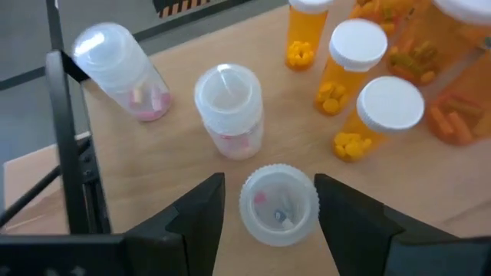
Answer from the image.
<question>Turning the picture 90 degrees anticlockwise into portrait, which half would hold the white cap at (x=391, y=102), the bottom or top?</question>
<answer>Top</answer>
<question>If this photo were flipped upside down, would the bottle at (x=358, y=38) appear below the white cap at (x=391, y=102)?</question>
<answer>Yes</answer>
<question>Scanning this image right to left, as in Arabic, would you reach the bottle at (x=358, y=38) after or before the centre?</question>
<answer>Before</answer>
